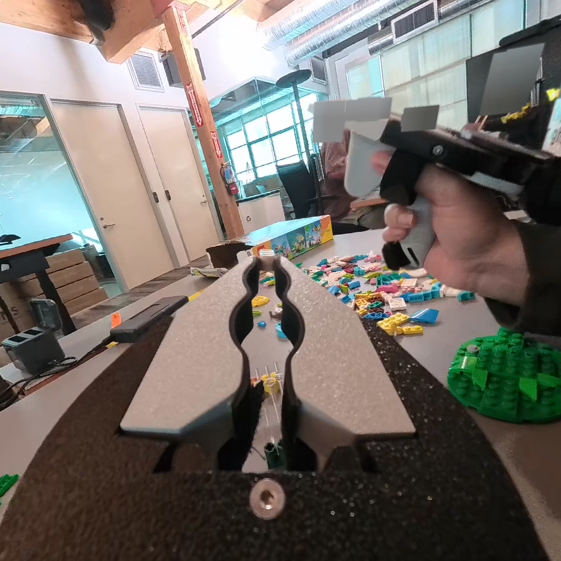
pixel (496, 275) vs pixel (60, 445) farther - Pixel (496, 275).
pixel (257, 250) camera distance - 60.9 cm.
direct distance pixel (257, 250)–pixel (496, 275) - 43.9 cm.
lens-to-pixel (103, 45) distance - 385.1 cm.
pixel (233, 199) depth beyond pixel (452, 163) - 375.2 cm.
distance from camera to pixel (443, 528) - 4.7 cm.
